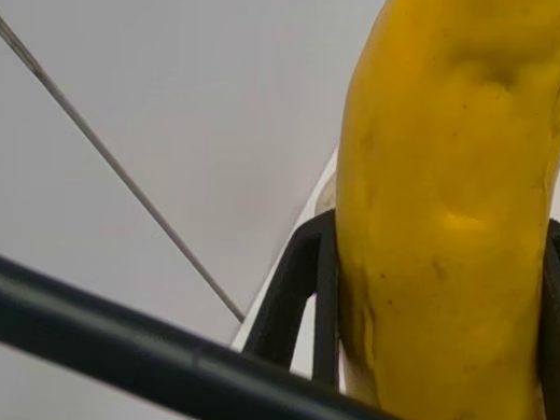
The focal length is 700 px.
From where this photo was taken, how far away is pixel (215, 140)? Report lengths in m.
Pixel (215, 140) sits about 0.361 m away.
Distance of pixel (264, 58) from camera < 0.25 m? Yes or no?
no
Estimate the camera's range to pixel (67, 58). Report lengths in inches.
Around 11.5 in.
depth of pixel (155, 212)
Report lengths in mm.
The camera is 329 mm from pixel (155, 212).
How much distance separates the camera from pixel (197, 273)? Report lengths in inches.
13.7 in, roughly.
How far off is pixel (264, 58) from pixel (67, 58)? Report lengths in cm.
~13.1 cm
